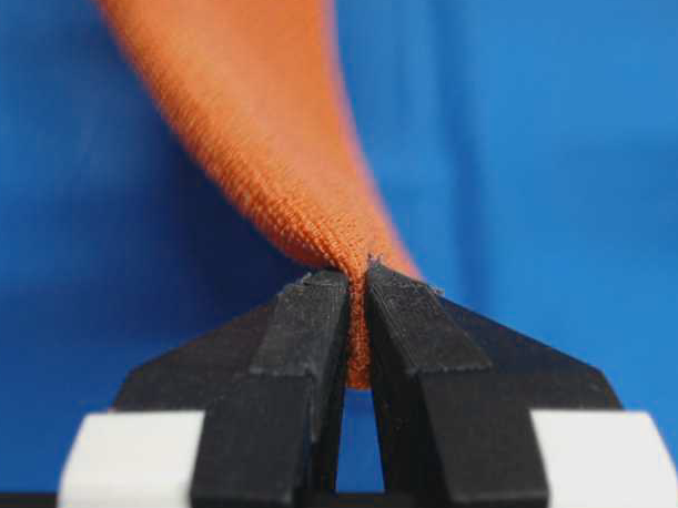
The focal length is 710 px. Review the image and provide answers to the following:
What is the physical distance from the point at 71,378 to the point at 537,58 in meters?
0.253

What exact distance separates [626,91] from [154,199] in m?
0.222

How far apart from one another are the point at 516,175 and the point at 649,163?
62 mm

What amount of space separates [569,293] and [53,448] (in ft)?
0.740

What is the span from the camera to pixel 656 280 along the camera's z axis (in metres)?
0.312

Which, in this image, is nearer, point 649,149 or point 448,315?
point 448,315

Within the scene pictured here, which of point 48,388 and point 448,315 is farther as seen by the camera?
point 48,388

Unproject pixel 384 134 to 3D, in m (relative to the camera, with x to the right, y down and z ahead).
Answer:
(0.021, -0.054, 0.321)

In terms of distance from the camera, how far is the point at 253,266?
30.3cm

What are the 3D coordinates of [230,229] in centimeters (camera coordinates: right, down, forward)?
(-4.7, -1.1, 30.6)

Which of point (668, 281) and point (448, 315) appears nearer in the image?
point (448, 315)

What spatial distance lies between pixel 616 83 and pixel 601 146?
33 millimetres

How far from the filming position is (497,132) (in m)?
0.323

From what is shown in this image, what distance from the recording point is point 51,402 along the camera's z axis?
0.287 m

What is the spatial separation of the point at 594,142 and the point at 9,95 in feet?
0.879

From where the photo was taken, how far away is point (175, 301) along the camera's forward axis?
29.8cm

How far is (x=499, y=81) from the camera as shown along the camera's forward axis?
0.329m

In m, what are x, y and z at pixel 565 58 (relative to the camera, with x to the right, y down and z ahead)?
(0.106, -0.092, 0.333)

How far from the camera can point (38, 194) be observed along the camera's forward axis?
30.7 centimetres

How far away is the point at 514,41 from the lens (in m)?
0.334

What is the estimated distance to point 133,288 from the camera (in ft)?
0.980
